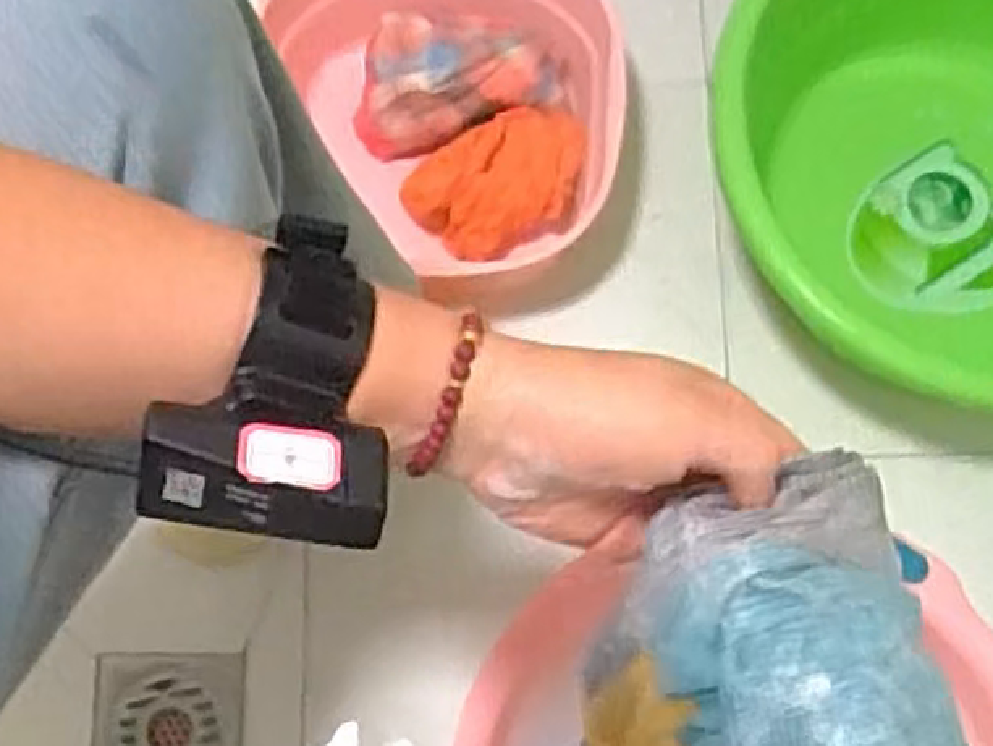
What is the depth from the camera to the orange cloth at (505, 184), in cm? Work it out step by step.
Edges: (402, 183), (582, 183)
True size across the line of sight ~ 12.8 cm
Size in the image = 582 - 402 = 180 px
Focal length ~ 1160 px
Distance = focal length * true size / size in the image = 1160 * 12.8 / 180 = 82.5 cm
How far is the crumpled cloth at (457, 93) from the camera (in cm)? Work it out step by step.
Edges: (362, 89), (563, 89)
True size across the line of sight ~ 14.5 cm
Size in the image = 563 - 362 = 201 px
Distance = focal length * true size / size in the image = 1160 * 14.5 / 201 = 83.7 cm
